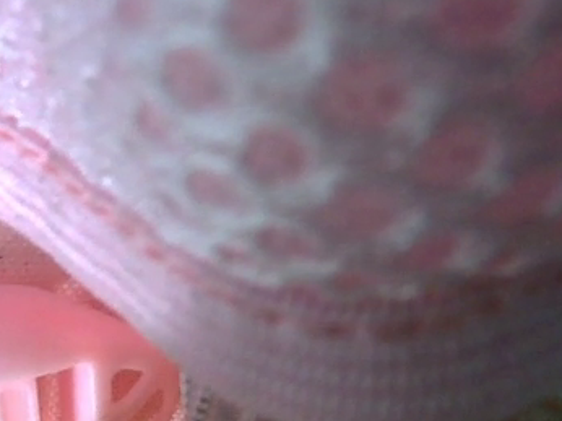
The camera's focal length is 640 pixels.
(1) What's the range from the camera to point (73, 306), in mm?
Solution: about 74 mm
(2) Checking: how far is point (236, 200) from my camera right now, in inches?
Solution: about 1.9 in
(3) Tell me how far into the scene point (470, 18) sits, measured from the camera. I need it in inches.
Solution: about 1.7 in
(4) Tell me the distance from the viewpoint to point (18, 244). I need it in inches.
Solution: about 2.9 in
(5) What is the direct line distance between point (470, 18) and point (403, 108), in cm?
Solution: about 0.7 cm
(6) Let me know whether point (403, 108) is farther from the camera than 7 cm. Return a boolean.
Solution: false
